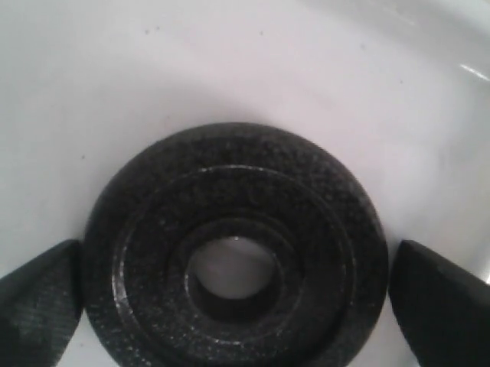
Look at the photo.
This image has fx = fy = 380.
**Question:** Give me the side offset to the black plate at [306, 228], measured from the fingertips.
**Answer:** 0.017 metres to the right, roughly.

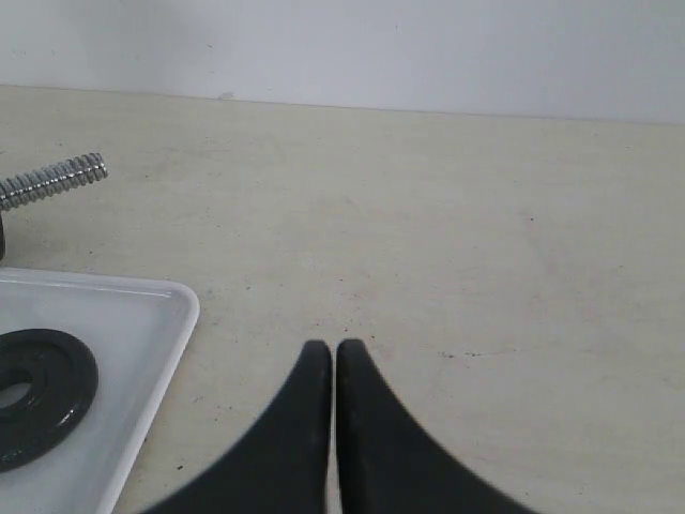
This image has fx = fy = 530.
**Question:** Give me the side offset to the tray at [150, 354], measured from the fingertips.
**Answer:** 0.120 metres to the left, roughly.

